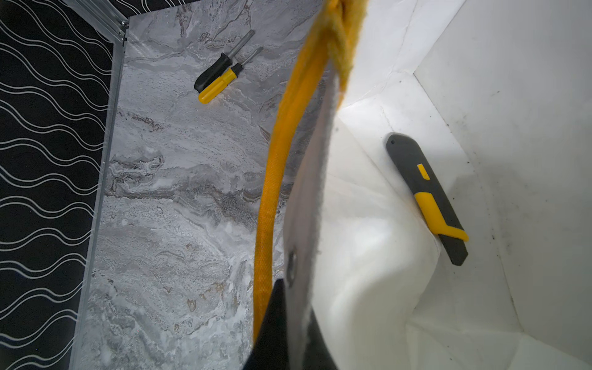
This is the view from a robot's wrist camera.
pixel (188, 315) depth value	11 in
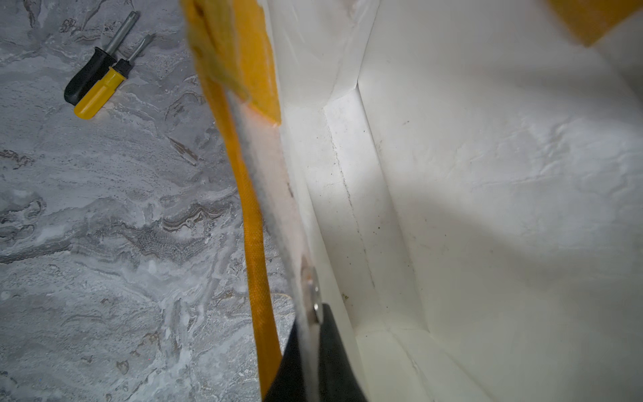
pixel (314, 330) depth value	3 in
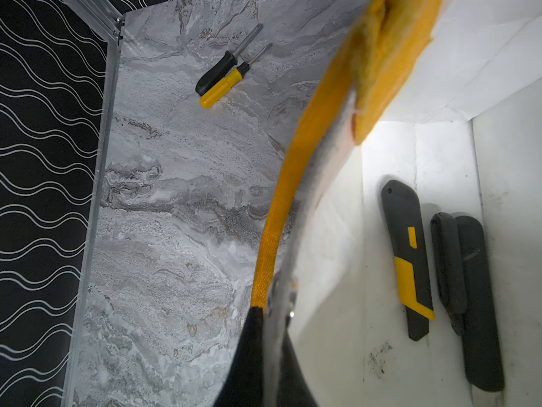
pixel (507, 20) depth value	5 in
